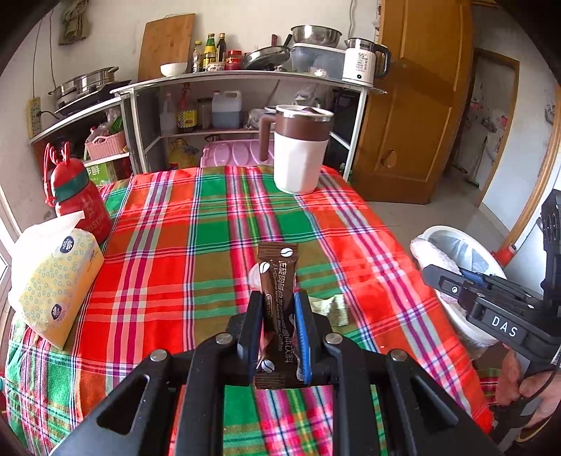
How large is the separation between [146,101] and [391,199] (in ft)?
5.182

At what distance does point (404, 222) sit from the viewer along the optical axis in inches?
47.67

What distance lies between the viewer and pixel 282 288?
0.115 m

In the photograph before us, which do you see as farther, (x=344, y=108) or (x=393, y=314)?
(x=344, y=108)

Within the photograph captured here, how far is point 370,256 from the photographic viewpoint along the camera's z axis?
254 mm

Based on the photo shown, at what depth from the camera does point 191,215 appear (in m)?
0.285

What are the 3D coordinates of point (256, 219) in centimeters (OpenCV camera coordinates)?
(-2.8, -2.8, 28.5)

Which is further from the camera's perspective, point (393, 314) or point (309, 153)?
point (309, 153)

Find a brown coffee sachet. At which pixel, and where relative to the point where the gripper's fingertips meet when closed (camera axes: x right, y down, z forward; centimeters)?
(277, 281), offset (0.0, -1.3, -1.2)

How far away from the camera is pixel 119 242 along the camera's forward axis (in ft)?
0.770

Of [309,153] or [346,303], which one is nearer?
[346,303]

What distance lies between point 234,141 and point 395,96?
0.935m

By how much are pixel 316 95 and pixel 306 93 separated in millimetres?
258

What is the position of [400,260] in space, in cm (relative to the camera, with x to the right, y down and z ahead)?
(16.2, 2.6, 25.0)

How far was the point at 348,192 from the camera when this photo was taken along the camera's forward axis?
0.367m

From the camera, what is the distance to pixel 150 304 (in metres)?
0.181

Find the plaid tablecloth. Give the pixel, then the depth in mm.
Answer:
(210, 218), 285 mm

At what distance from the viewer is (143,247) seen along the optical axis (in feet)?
0.766

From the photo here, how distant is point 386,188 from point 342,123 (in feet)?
1.730
